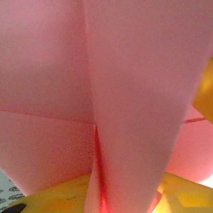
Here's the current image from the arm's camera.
Calculate the distance from the surface at (178, 155) to the paper at (137, 90).
1) 2.0 cm 2) 3.9 cm

2

the camera and the surface at (49, 31) less than 20 cm apart?
1) No 2) Yes

2

how far is the surface at (42, 81) from the surface at (12, 144) in real life
1) 4.8 cm 2) 1.9 cm 3) 3.0 cm 4) 1.2 cm

3

How far is the surface at (49, 31) from the surface at (106, 154)?
1) 5.8 cm 2) 12.4 cm 3) 1.3 cm 4) 2.7 cm

1

From where this photo was taken, how far away is the paper at (137, 90)?
1) 14.6 cm 2) 8.3 cm

2

Determine the distance from the surface at (55, 61) to the surface at (7, 94). Give it in cm.

2.4 cm.

the camera and the surface at (7, 94) less than 10 cm apart?
1) Yes 2) No

1

what is distance of the surface at (178, 155) to the camera
1) 4.5 cm 2) 9.2 cm 3) 2.2 cm

2

